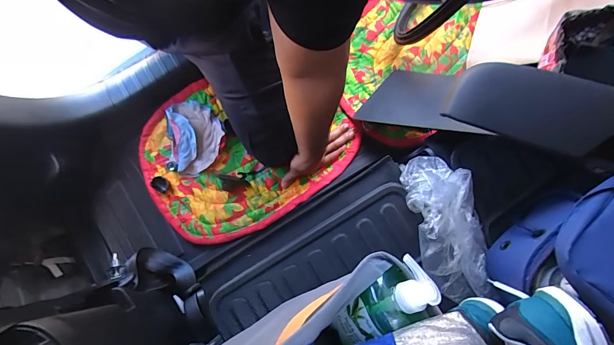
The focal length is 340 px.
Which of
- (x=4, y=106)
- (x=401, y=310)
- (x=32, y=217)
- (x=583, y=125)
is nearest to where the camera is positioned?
(x=401, y=310)

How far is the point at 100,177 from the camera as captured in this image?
77.0 cm

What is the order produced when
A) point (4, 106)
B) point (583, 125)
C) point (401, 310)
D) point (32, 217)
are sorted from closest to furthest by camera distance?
point (401, 310) → point (583, 125) → point (4, 106) → point (32, 217)

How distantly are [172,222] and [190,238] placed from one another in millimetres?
61

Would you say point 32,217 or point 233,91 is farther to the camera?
point 32,217

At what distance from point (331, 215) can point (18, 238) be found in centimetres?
64.5

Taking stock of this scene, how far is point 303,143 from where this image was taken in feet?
2.032

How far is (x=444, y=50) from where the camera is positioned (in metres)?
0.836

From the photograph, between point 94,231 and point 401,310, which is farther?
point 94,231

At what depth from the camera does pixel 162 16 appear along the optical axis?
612 millimetres

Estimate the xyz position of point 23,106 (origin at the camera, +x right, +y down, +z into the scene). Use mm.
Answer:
(-491, -115, 582)

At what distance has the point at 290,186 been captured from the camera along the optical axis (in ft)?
2.543

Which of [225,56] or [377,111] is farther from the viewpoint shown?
[377,111]

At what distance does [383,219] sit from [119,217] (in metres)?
0.585

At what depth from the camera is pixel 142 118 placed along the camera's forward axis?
31.93 inches

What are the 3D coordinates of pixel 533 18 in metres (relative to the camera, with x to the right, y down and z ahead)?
(0.492, -0.334, 0.726)

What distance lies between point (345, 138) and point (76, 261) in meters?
0.656

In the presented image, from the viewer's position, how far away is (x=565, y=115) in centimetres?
51.7

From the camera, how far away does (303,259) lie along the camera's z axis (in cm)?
56.7

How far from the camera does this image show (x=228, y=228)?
0.736 metres

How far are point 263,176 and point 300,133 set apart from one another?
0.697 feet

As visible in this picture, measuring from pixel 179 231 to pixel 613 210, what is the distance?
2.530ft

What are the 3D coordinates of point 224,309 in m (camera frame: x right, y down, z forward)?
(-0.136, 0.225, 0.551)
